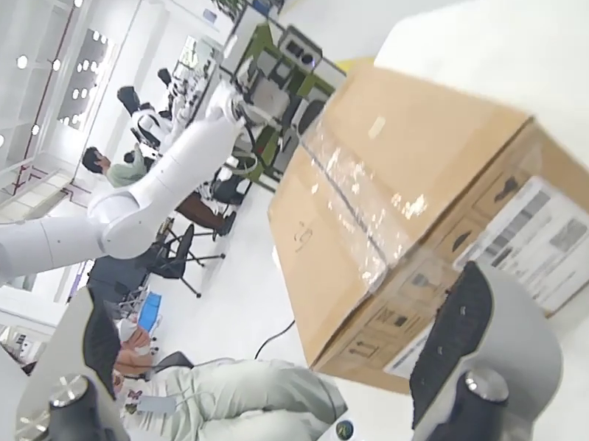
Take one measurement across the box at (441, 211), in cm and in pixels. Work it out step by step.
Real size ≈ 23.6 cm
Edges: (305, 354), (531, 118)
Size in pixels = √((531 − 305)² + (354 − 118)²) = 327 px
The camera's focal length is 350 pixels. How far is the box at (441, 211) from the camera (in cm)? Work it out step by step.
Depth = focal length × real size ÷ size in pixels = 350 × 23.6 ÷ 327 = 25.3 cm
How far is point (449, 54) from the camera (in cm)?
55.4
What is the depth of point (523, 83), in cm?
39.6
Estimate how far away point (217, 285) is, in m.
3.306
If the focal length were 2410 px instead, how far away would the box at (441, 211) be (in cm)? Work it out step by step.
Depth = focal length × real size ÷ size in pixels = 2410 × 23.6 ÷ 327 = 173.9 cm
